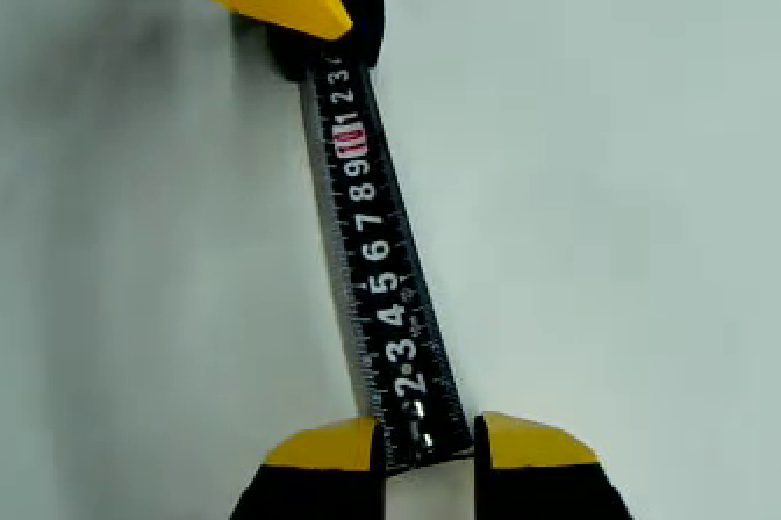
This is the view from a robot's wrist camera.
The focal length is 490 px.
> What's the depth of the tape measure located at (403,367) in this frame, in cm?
~12.0 cm.
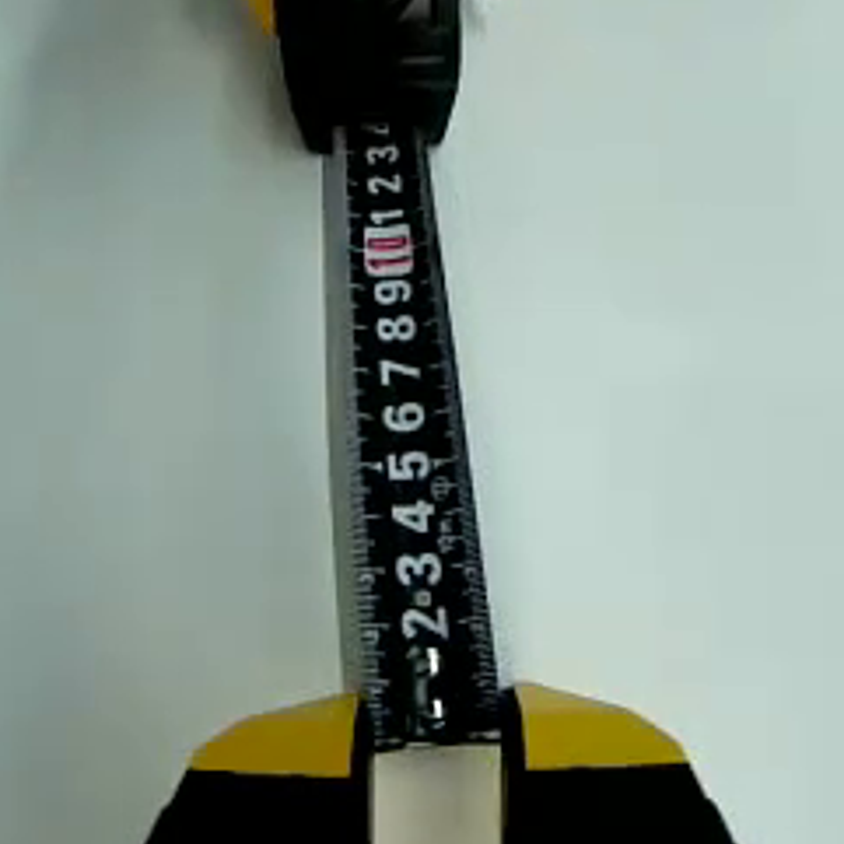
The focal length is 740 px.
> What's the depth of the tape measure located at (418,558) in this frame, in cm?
~13.0 cm.
